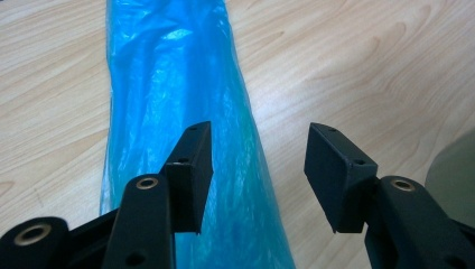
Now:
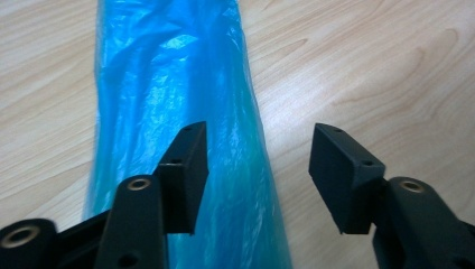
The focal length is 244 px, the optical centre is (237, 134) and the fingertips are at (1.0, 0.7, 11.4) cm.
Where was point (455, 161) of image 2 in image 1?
[404, 121]
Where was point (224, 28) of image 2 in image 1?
[214, 21]
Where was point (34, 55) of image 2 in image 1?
[51, 48]
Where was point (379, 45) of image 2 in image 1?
[342, 35]
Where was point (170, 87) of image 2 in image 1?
[171, 71]
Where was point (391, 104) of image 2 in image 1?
[353, 80]
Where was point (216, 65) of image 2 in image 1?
[209, 53]
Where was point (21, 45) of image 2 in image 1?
[40, 40]
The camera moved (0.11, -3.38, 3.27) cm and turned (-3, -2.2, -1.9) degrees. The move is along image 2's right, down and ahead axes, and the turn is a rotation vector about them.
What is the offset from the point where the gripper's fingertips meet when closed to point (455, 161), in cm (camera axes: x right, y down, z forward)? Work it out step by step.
Match in image 1: (404, 121)
Lens distortion: small
Without the rotation = (404, 121) rotated by (3, 2.2, 1.9) degrees = (419, 113)
Parallax in y = 113 - 161 = -48 px
Pixels from centre = 113 - 134 = -21 px
Depth = (focal length · move down - pixels from centre · move ahead) / parallax = (244 · (-3.38) - (-21) · 3.27) / (-48) = (-824.72 - (-68.67)) / (-48) = -756.05 / (-48) = 15.8 cm
Right of the camera ≈ 14.3 cm
Down from the camera ≈ 1.8 cm
Offset = (right, down, depth) - fingertips = (14.3, 1.8, 15.8) - (1.0, 0.7, 11.4) = (13.3, 1.1, 4.4) cm
Between the fingers? no
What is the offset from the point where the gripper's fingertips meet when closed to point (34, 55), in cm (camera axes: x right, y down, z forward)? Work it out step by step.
Match in image 1: (51, 48)
Lens distortion: small
Without the rotation = (51, 48) rotated by (3, 2.2, 1.9) degrees = (65, 30)
Parallax in x = 65 - 34 = 31 px
Pixels from centre = 65 - 237 = -172 px
Depth = (focal length · move right - pixels from centre · move ahead) / parallax = (244 · 0.11 - (-172) · 3.27) / 31 = (26.84 - (-562.44)) / 31 = 589.28 / 31 = 19.0 cm
Right of the camera ≈ -16.0 cm
Down from the camera ≈ -6.2 cm
Offset = (right, down, depth) - fingertips = (-16.0, -6.2, 19.0) - (1.0, 0.7, 11.4) = (-17.0, -6.9, 7.6) cm
Between the fingers? no
